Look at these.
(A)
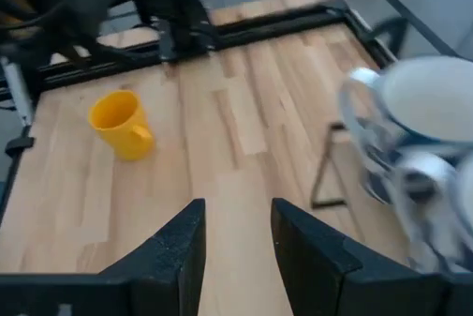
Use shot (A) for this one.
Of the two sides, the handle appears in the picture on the right.
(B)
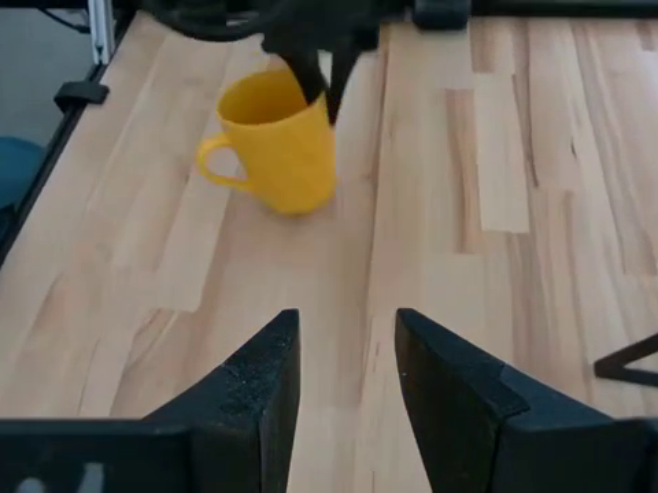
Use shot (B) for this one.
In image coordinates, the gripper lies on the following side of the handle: right.
